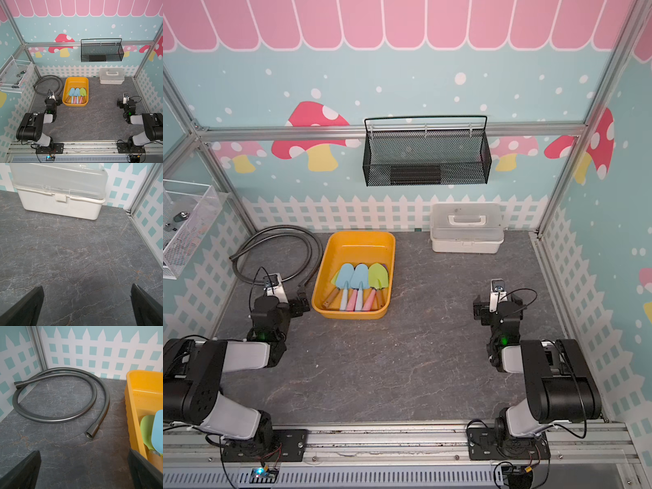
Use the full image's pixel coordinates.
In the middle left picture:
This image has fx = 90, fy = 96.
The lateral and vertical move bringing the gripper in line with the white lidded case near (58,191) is 0.078 meters left and 0.093 meters up.
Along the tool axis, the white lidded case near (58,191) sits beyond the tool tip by 0.226 meters.
